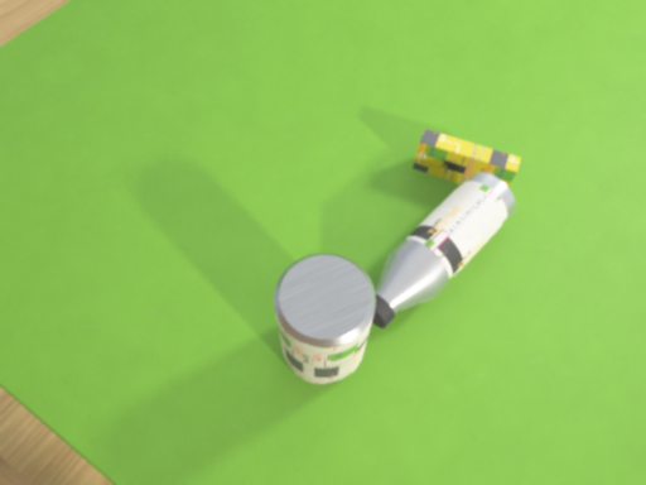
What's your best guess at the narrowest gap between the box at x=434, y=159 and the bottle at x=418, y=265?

About 0.016 m.

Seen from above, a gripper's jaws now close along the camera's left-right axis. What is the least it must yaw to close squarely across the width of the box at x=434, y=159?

About 69°.

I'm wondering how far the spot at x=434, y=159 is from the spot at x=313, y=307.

About 0.255 m.

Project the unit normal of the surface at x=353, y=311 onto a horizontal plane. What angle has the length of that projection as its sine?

About 0°.

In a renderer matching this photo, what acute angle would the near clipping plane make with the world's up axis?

About 60°.

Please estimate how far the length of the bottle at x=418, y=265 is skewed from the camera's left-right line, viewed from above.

About 46°.

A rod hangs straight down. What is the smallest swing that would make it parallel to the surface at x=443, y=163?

About 0°.

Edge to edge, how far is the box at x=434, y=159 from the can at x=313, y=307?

About 0.189 m.

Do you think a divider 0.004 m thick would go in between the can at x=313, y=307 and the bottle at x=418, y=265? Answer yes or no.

Yes.

